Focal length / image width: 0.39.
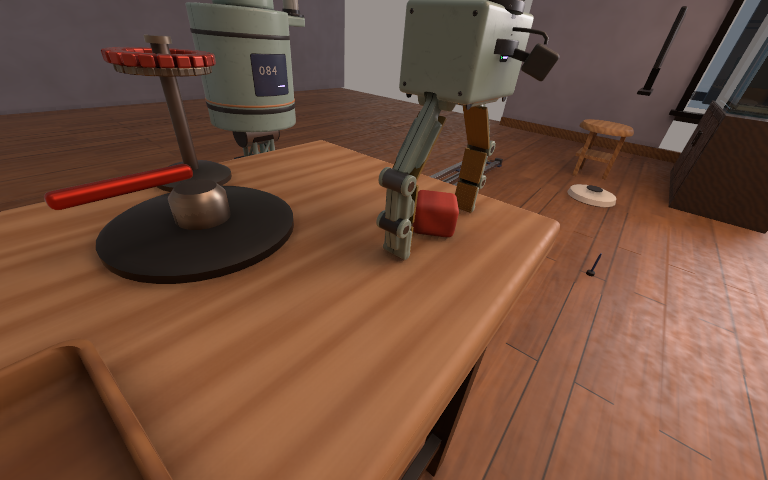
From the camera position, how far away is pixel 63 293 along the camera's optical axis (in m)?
0.288

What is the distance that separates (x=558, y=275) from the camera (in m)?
1.708

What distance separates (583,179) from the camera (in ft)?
9.934

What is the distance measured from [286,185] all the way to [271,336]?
31.2 centimetres

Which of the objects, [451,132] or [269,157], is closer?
[269,157]

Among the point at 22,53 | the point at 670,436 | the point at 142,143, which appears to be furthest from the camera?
the point at 22,53

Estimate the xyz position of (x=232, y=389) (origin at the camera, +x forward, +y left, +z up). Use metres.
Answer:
(0.224, 0.107, -0.106)

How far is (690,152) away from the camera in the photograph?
2.807 meters

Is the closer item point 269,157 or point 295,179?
point 295,179

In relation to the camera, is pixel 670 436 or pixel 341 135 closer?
pixel 670 436

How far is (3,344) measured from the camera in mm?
241

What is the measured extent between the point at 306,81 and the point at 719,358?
6.639 meters

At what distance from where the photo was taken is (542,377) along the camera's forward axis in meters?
1.171

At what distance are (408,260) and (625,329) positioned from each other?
152.0 cm

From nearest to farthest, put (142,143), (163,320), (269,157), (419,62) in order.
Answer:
(163,320) < (419,62) < (269,157) < (142,143)

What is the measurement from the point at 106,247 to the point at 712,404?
176.2cm

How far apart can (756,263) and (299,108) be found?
5.015 meters

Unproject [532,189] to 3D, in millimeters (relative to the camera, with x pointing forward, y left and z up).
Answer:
(2719, -1276, 434)

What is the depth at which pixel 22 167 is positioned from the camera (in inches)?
92.41

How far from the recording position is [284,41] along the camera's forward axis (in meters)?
0.998

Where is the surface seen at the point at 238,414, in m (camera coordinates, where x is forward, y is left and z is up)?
(0.210, 0.097, -0.116)

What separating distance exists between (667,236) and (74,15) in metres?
6.084

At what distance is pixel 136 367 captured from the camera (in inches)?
9.16
